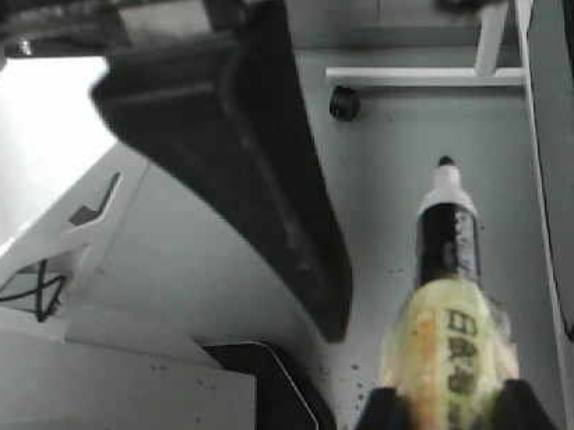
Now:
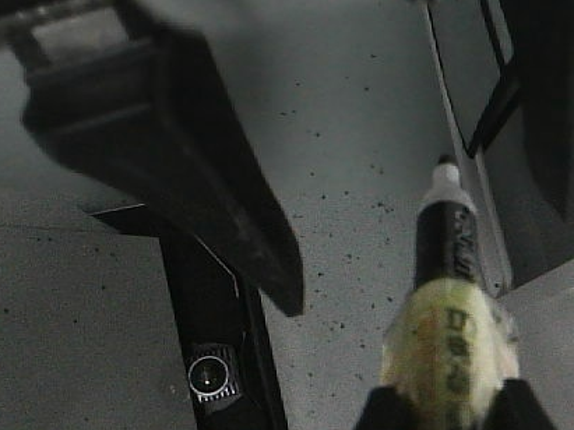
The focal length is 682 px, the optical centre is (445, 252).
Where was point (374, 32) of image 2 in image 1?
[486, 206]
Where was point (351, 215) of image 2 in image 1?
hidden
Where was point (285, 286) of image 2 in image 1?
moved
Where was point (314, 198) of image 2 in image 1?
hidden
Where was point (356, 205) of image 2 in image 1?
hidden
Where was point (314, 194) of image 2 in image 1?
hidden
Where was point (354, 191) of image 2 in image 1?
hidden
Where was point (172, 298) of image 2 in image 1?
out of view
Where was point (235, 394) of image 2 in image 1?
out of view
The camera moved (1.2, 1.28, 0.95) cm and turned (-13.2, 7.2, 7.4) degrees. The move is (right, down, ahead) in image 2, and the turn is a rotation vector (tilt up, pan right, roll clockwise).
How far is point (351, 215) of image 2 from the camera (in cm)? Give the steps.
In image 1: hidden, so can't triangulate
Estimated depth ≈ 111.9 cm
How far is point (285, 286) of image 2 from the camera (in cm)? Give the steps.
In image 1: it moved, so can't triangulate
Estimated depth ≈ 15.0 cm
